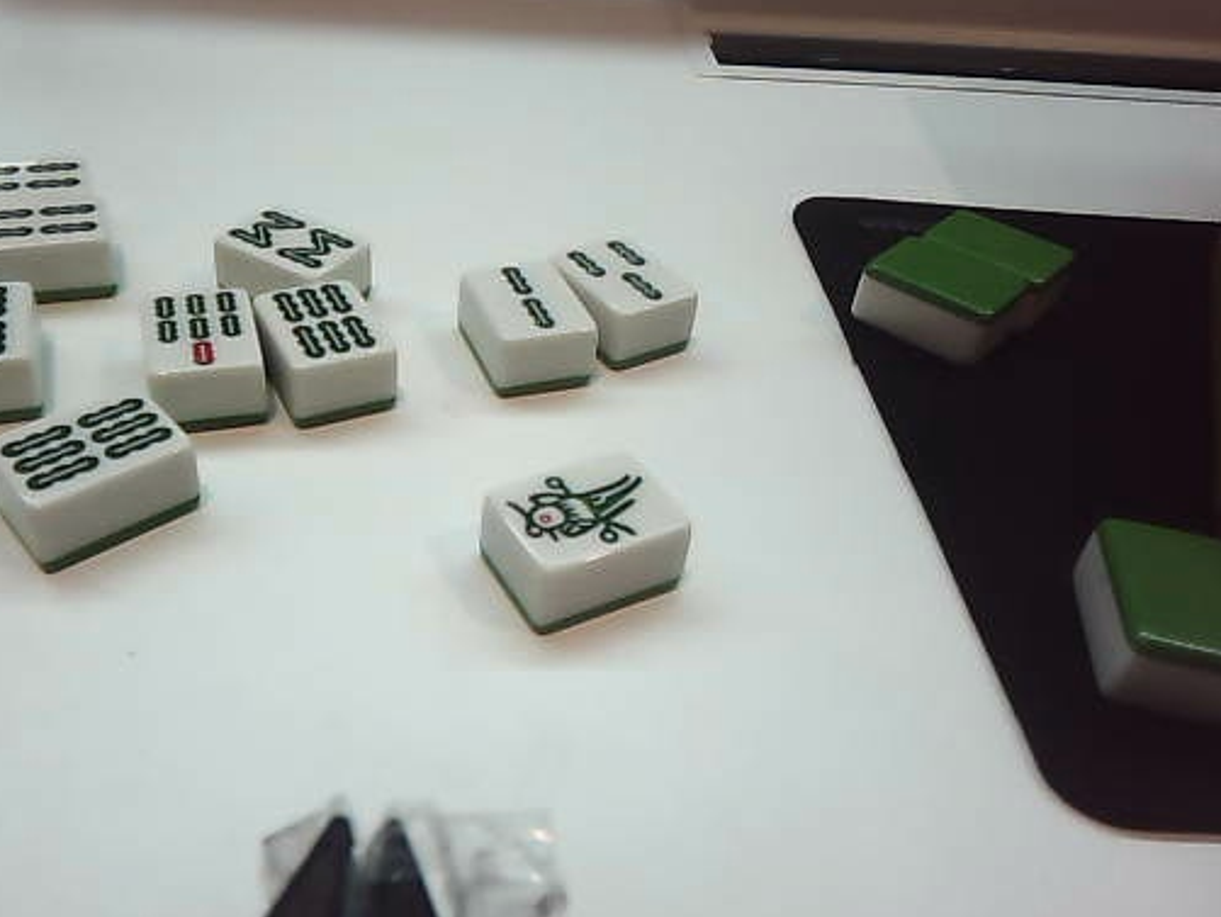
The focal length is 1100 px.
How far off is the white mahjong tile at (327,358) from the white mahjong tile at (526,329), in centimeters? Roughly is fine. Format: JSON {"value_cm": 6}
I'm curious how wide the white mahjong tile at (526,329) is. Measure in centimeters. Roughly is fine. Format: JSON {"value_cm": 4}
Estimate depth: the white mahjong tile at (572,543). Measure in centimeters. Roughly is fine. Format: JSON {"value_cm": 26}
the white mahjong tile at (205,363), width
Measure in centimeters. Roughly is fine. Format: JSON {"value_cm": 3}
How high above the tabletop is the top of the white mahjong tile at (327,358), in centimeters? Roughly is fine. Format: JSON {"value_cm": 2}
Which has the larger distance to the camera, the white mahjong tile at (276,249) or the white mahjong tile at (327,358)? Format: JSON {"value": "white mahjong tile at (276,249)"}
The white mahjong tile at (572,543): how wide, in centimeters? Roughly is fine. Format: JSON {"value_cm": 5}
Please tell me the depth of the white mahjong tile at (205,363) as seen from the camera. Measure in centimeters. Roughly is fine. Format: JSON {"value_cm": 31}
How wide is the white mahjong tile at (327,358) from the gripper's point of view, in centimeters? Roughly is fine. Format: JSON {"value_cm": 4}
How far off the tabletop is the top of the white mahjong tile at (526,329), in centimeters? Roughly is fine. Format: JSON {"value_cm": 2}
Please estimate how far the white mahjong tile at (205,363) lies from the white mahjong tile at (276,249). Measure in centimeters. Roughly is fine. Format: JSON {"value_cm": 7}
